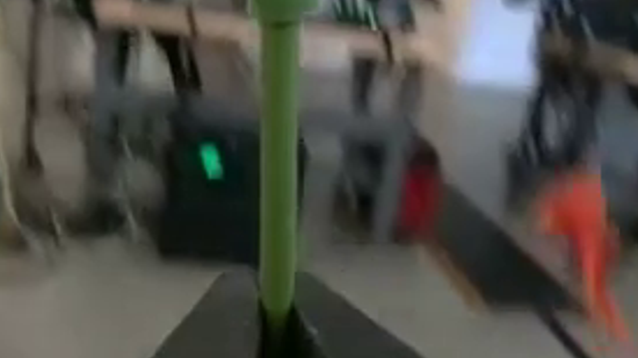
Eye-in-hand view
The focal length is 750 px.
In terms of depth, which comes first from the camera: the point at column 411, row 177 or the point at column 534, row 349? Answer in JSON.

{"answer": "point at column 534, row 349"}

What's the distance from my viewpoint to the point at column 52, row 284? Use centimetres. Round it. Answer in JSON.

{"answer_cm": 247}

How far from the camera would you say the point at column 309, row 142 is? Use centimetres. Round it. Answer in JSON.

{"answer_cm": 294}

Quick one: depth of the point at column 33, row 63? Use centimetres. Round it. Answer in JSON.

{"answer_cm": 307}

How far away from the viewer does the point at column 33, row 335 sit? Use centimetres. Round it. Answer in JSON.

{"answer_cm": 218}

